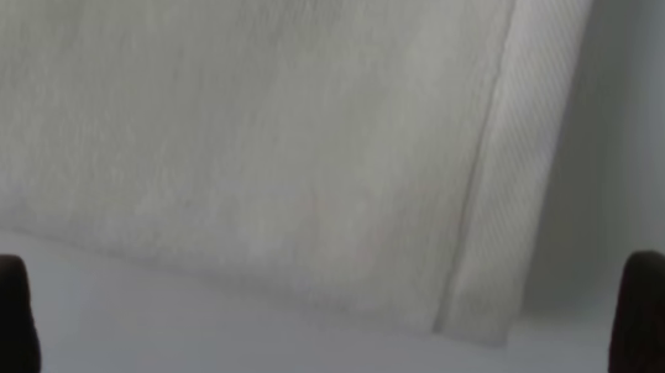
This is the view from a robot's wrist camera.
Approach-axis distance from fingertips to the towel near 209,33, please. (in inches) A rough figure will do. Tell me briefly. Approximately 4 in.
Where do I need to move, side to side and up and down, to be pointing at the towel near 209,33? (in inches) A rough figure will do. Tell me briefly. Roughly 1 in to the left and 0 in up.
